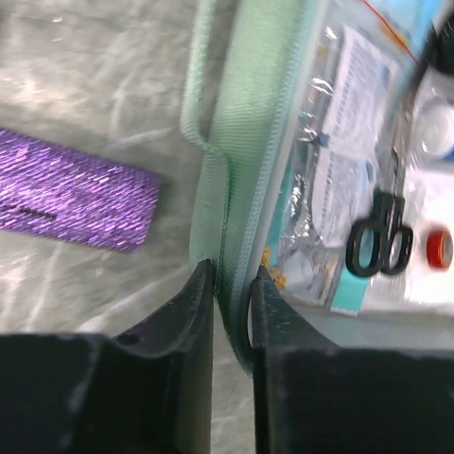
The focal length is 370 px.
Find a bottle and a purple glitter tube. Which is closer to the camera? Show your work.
Bottle: pixel (450, 132), depth ≈ 19.8 cm
Purple glitter tube: pixel (15, 182), depth ≈ 13.2 cm
Comparison: 13.2 < 19.8
Closer to the camera: purple glitter tube
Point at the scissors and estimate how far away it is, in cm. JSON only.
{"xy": [392, 235], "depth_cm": 20.6}
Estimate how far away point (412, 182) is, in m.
0.216
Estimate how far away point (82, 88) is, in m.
0.163
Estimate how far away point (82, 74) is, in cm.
16.2
